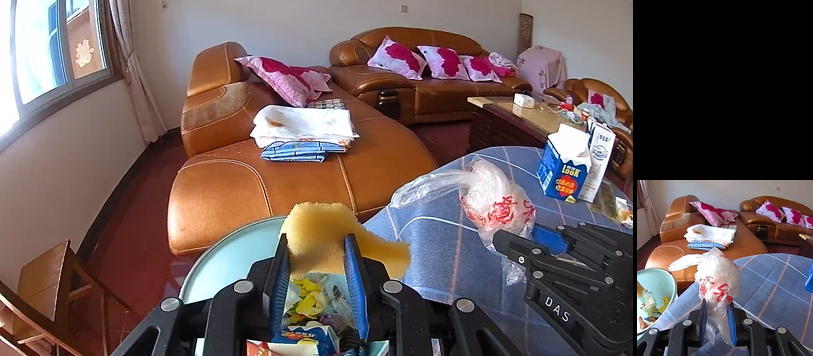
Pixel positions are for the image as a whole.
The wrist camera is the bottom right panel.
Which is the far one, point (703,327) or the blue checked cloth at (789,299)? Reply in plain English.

The blue checked cloth at (789,299) is further away.

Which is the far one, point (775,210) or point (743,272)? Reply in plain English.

Point (775,210) is further away.

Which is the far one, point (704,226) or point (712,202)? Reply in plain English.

Point (712,202) is further away.

